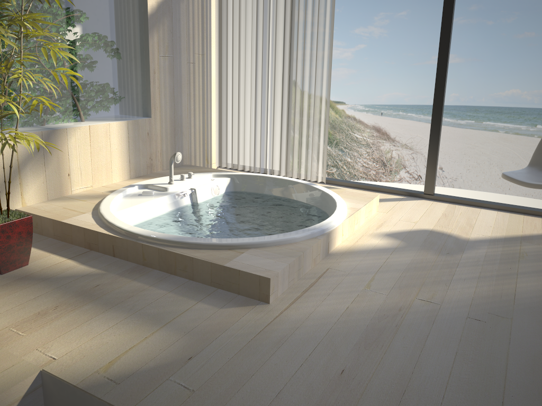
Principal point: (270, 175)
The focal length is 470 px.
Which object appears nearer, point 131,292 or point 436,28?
point 131,292

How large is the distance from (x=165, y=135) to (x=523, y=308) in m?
2.95

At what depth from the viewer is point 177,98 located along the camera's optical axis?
410 cm

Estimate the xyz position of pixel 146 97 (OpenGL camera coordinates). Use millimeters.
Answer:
(-1014, 638, -3829)

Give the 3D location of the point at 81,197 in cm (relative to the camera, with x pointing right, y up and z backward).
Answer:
(-128, -16, -318)

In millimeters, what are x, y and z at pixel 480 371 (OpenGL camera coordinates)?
(740, -697, -1656)

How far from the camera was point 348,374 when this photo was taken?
5.33 feet

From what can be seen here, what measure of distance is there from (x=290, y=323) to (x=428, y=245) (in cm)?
127

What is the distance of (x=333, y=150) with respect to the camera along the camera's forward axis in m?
13.9

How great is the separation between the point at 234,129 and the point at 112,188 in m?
1.44

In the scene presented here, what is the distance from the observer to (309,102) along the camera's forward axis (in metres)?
4.04

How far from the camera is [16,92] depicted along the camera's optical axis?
287cm

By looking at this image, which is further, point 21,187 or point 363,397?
point 21,187

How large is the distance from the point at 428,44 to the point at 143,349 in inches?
509

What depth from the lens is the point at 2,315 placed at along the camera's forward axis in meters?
1.94

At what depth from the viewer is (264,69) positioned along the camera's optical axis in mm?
4226

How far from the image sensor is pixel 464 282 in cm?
235

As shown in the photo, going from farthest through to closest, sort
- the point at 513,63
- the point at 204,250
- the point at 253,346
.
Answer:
the point at 513,63, the point at 204,250, the point at 253,346

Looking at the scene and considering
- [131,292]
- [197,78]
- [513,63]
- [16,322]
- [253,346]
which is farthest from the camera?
[513,63]

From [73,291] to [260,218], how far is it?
135cm

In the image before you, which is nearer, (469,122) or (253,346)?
(253,346)

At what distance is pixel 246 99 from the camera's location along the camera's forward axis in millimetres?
4352

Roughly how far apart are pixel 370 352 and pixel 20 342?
4.31 feet
